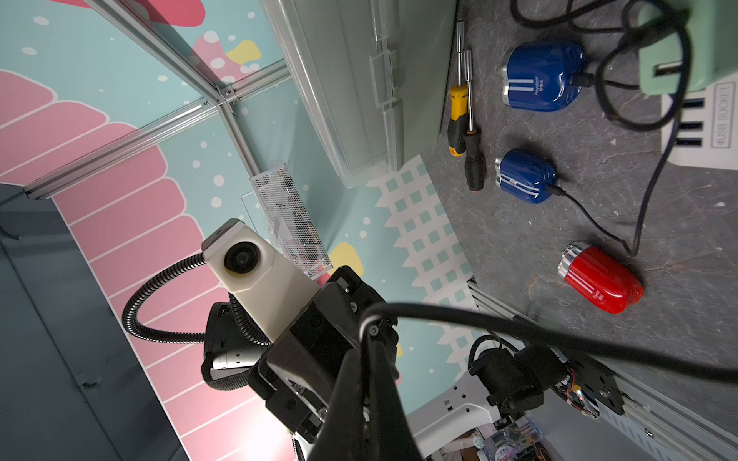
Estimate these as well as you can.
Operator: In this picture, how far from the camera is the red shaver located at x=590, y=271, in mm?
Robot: 274 millimeters
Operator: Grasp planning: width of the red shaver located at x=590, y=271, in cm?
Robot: 4.7 centimeters
